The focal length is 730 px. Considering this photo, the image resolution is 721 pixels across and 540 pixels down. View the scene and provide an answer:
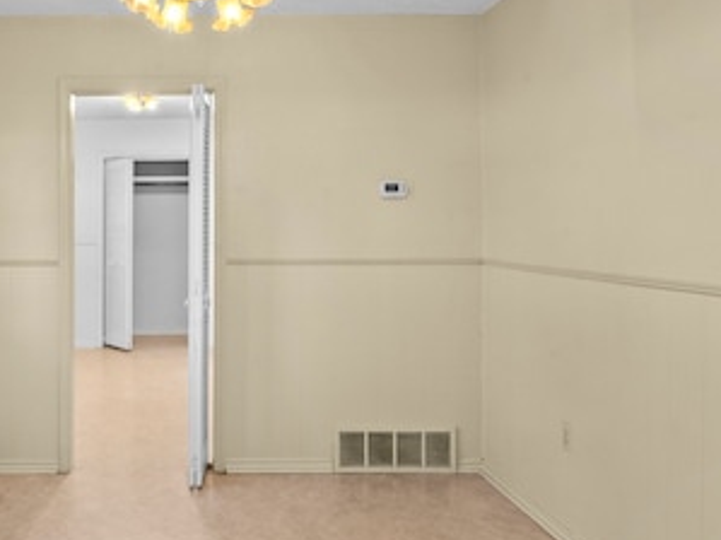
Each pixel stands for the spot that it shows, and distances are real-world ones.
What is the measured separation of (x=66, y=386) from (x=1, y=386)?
365 millimetres

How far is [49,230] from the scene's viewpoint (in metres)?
3.83

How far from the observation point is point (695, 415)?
2.74 m

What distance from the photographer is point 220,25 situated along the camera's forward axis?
2237 mm

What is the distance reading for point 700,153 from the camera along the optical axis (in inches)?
104

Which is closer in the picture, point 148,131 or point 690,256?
point 690,256

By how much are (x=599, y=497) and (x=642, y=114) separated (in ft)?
5.00

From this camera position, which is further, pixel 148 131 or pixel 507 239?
pixel 148 131

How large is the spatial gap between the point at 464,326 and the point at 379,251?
0.62 metres

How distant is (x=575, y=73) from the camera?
11.0 feet

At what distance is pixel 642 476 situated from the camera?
9.93 feet

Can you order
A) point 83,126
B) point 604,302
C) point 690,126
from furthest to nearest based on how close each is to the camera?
point 83,126 > point 604,302 > point 690,126

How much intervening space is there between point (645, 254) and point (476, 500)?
64.2 inches

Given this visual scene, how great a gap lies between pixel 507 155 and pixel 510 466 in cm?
158

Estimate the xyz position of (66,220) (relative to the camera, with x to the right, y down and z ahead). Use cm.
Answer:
(-164, -27, 384)

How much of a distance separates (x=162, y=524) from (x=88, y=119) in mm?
5159

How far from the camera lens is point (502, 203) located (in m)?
4.10

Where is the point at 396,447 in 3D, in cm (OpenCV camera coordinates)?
(16, 96, 428)

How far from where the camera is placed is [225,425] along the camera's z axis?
4094 mm

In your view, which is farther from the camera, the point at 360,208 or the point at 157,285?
the point at 157,285

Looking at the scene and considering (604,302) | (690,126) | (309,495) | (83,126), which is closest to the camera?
(690,126)

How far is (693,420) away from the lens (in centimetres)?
275

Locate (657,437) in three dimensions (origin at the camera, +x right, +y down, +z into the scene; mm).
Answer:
(1000, 573, 2940)
